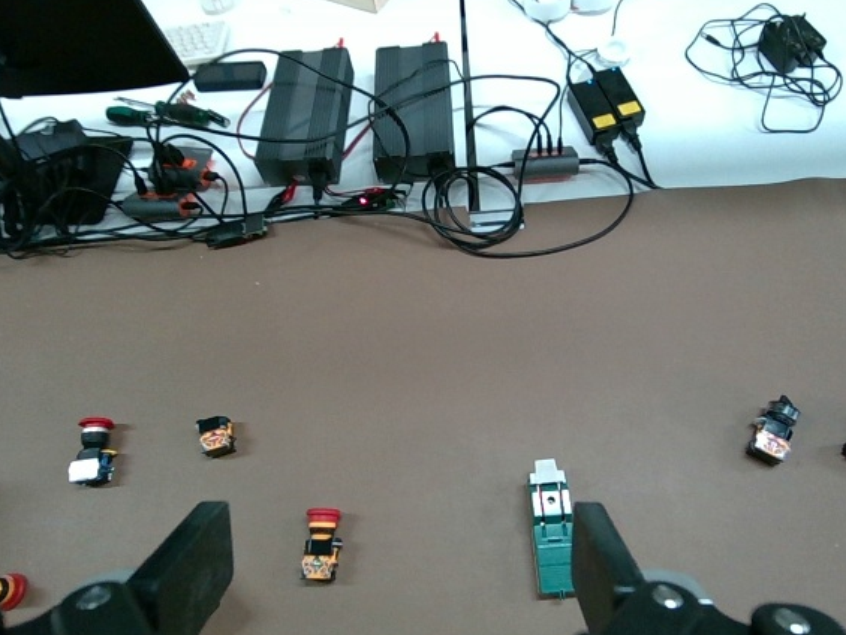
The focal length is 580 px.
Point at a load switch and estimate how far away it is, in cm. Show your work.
Location: (554, 544)
Endpoints: (547, 460), (558, 597)
Span in the image = √((558 − 547)² + (597 − 460)²) = 137 px
Actual span ≈ 13.9 cm
Depth = focal length × actual span ÷ span in the image = 580 × 13.9 ÷ 137 = 58.8 cm
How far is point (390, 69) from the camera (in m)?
0.928
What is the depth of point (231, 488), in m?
0.698
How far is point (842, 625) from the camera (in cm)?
58.4
